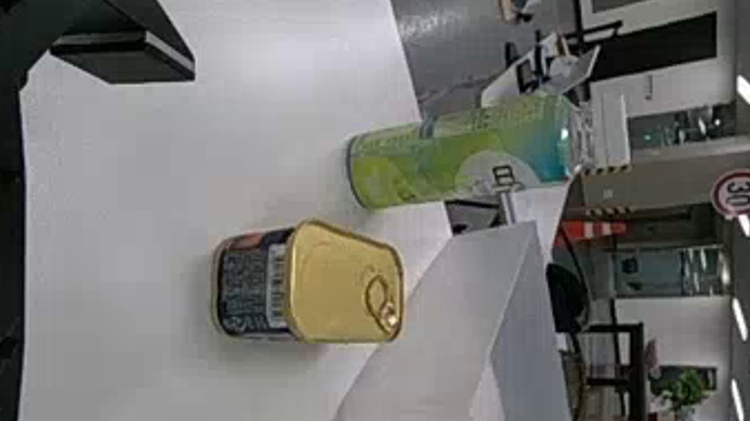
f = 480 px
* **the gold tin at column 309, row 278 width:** 5 centimetres
